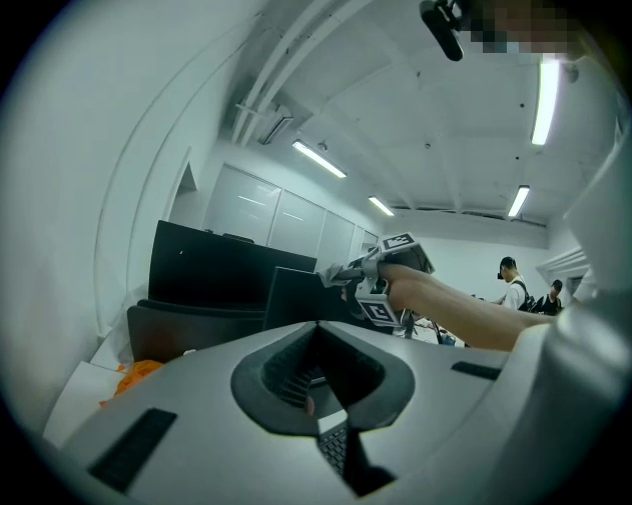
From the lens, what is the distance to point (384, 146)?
2.48 metres

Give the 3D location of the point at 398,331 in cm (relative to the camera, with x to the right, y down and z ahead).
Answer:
(70.6, 68.5, 113.7)

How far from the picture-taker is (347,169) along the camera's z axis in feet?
11.70

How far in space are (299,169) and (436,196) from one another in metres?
3.77

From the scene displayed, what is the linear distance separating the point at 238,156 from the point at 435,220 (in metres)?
5.29

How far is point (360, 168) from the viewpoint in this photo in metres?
3.43

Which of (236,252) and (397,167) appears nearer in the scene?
(236,252)

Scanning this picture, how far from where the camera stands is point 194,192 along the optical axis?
74.27 inches

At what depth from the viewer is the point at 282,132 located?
101.82 inches

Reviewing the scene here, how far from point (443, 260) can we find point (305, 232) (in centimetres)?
386.1

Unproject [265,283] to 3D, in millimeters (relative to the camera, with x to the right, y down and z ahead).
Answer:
(-196, 122, 572)

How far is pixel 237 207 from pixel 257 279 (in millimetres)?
2323

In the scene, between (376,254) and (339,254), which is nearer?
(376,254)

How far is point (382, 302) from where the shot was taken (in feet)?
0.67

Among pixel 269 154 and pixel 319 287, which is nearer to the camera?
pixel 319 287

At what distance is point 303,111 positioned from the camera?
2.02m

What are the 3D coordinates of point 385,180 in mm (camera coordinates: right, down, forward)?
(1860, -1932, 3634)

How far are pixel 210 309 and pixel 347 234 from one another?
3.92 m

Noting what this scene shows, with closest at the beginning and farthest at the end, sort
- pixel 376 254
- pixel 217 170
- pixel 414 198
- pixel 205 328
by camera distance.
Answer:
pixel 376 254 → pixel 205 328 → pixel 217 170 → pixel 414 198

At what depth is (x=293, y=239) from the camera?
3109mm

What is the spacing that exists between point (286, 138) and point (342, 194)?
190.2 centimetres

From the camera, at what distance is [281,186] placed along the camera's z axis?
109.86 inches

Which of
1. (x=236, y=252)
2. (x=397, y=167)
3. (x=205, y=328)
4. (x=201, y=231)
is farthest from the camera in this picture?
(x=397, y=167)
